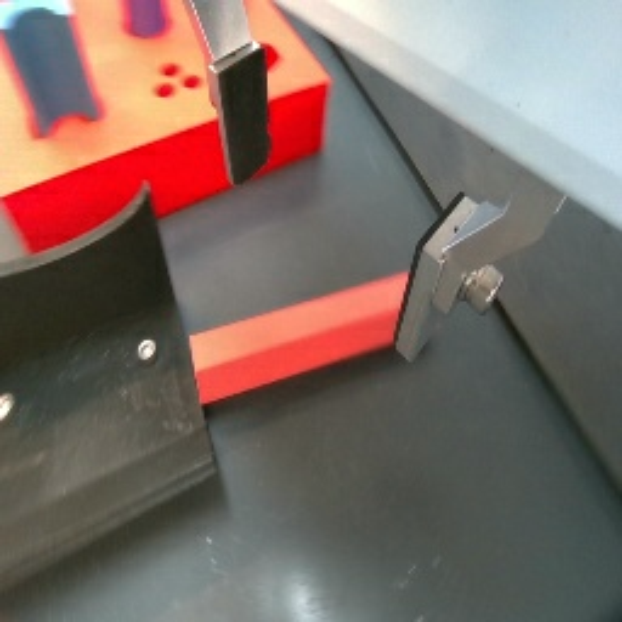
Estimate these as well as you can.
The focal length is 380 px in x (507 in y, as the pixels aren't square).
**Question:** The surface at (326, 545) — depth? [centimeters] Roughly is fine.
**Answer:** About 19 cm.

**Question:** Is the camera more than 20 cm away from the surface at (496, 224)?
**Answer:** No.

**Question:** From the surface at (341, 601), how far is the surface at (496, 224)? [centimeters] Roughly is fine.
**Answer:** About 15 cm.

